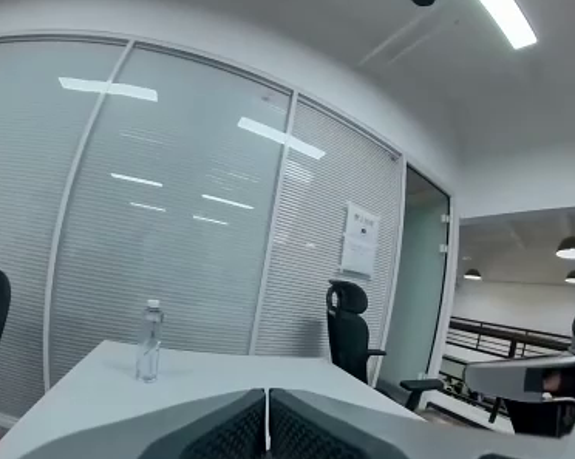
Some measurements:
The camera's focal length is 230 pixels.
distance from camera to point (401, 306)? A rough figure will do. 2.0 m
Camera-to-point (470, 308) range? A rough figure will do. 4.5 m
How much distance lies between point (249, 207) and point (401, 306), point to point? A rough figure will do. 1.7 m
Looking at this photo, what's the depth of point (433, 217)? A rough figure will do. 2.4 m
Need depth of point (249, 207) from the camera. A rough figure will do. 1.3 m
please estimate depth for point (317, 238)
A rough figure will do. 1.5 m
Could you work out the distance between point (286, 152) and point (435, 124)? A rough figure will do. 2.1 m
How far is point (286, 152) from where the picture was taken? A rough figure will do. 1.5 m
